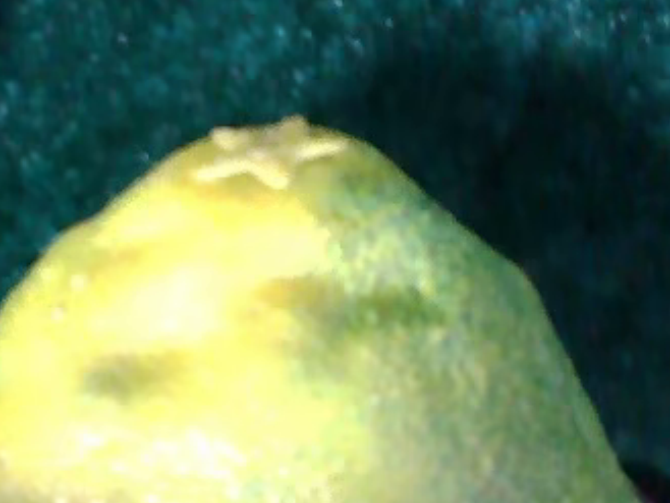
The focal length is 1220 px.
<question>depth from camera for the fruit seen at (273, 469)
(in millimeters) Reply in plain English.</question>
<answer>From where the picture was taken, the fruit seen at (273, 469) is about 83 mm away.</answer>
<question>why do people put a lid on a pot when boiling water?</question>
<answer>The lid keeps heat in, so the water boils sooner.</answer>
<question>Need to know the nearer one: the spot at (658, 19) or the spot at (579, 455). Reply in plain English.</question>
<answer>In the comparison between the spot at (658, 19) and the spot at (579, 455), the closer to the camera is the spot at (579, 455).</answer>
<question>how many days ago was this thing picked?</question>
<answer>I can't tell from a photo when it was picked.</answer>
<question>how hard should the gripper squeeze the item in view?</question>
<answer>Gently, so it doesn't bruise.</answer>
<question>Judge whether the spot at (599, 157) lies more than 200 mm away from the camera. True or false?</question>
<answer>false</answer>
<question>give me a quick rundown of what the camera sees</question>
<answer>A yellow-green fruit fills the lower part of the view, with a pale star-shaped bit at its top. It's bright on the left and shaded on the right. The background is a dark teal, speckled surface, and the image is quite blurry.</answer>
